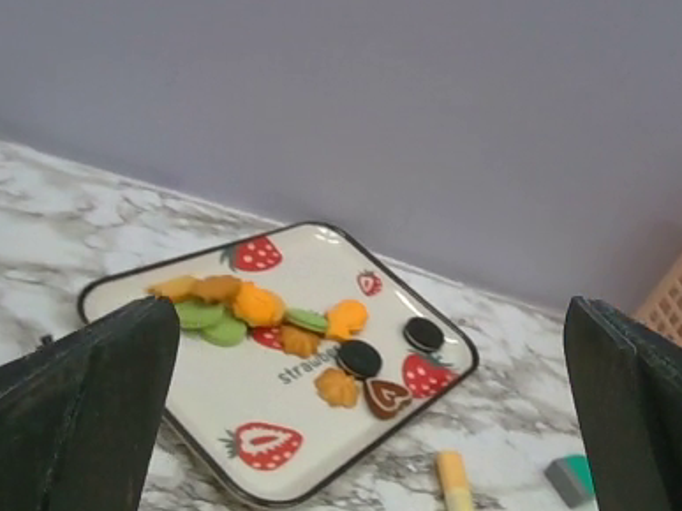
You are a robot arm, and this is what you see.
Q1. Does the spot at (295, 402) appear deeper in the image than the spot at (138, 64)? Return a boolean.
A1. False

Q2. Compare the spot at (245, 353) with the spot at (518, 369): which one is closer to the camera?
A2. The spot at (245, 353)

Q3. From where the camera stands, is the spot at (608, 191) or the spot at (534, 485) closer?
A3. The spot at (534, 485)

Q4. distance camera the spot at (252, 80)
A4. 74.2 cm

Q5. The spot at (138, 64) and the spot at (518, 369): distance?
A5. 53.4 cm

